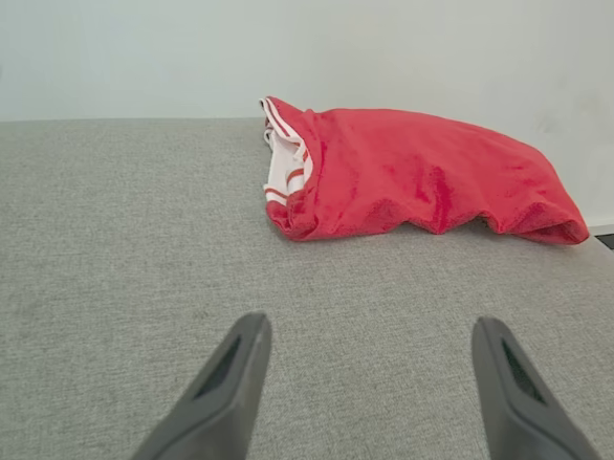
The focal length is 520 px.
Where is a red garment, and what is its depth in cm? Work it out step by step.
Pixel: (375, 167)
Opposite edges: (271, 169), (555, 172)
Size in pixels = sqrt((555 - 271)^2 + (172 - 169)^2) = 284 px
Actual size: about 19.7 cm
Depth = focal length * actual size / size in pixels = 520 * 19.7 / 284 = 36.1 cm
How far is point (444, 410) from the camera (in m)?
0.221
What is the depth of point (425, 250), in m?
0.310
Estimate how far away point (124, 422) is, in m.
0.191
